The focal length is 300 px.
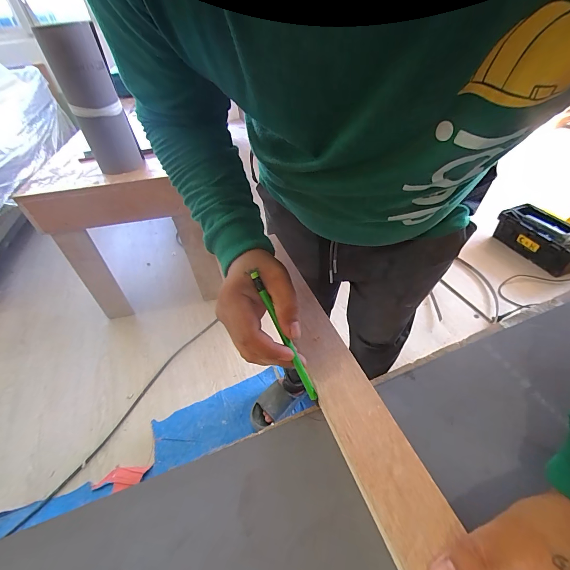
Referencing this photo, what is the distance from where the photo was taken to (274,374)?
116.6 cm

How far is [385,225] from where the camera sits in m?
0.361

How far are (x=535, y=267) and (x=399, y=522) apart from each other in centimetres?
172.6

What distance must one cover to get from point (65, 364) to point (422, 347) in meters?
1.522

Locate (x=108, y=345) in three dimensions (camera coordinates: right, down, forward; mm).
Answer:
(-788, 273, 1344)

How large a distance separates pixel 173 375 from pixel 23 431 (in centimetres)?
54.4

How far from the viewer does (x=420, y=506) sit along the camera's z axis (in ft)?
0.715

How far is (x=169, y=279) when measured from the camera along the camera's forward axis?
1.653m

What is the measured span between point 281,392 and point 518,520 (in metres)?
0.888

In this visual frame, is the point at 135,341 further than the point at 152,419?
Yes

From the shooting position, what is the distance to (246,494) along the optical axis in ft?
0.805

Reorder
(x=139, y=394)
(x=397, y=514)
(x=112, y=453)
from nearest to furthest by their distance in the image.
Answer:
(x=397, y=514) < (x=112, y=453) < (x=139, y=394)

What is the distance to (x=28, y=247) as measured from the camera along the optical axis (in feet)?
6.159

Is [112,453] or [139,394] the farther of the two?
[139,394]

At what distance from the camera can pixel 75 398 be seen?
1.186 metres

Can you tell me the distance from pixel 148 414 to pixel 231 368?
33.0 centimetres

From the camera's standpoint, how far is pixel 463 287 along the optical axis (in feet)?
4.619

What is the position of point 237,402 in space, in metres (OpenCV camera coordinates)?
(-0.176, 0.431, 1.105)

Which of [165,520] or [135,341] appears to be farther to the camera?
[135,341]

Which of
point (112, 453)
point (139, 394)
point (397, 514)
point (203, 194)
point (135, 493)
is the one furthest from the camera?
point (139, 394)

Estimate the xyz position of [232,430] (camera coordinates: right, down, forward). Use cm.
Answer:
(-18.1, 50.3, 103.6)

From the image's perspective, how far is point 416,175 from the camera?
0.253m

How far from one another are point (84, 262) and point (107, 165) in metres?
0.402
